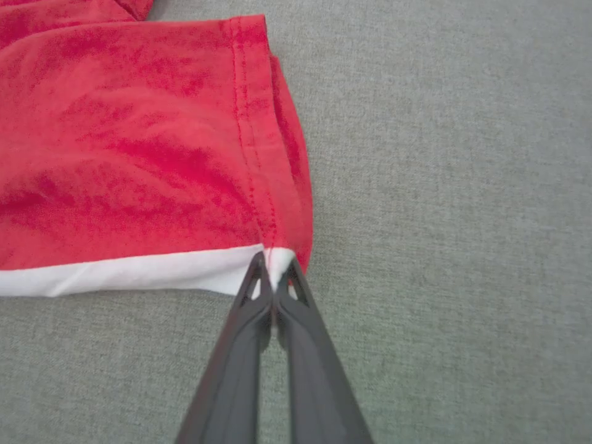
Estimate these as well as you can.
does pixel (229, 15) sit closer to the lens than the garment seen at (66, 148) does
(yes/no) no
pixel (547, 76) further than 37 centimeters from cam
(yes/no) no
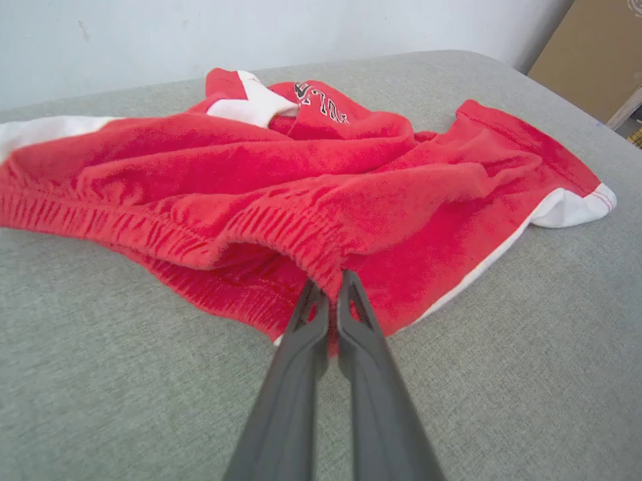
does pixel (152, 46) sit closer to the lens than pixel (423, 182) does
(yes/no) no
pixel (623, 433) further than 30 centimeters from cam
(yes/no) no
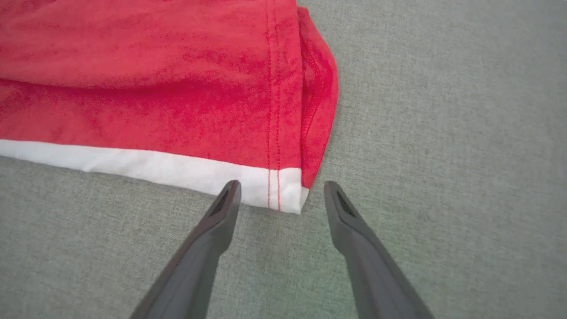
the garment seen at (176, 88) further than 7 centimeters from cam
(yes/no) yes
